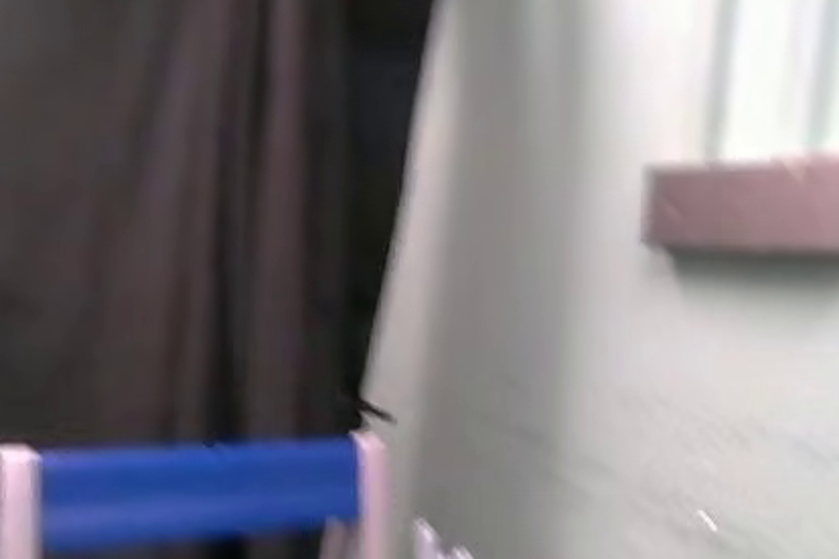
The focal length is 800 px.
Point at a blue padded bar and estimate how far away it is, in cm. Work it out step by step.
Pixel: (157, 495)
Edges: (40, 502), (358, 488)
Apparent size = √((358 − 40)² + (502 − 488)²) = 318 px
Real size ≈ 34.1 cm
Depth = focal length × real size ÷ apparent size = 800 × 34.1 ÷ 318 = 85.8 cm
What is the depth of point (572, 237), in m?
1.277
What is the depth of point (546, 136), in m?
1.365
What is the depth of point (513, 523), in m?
1.397
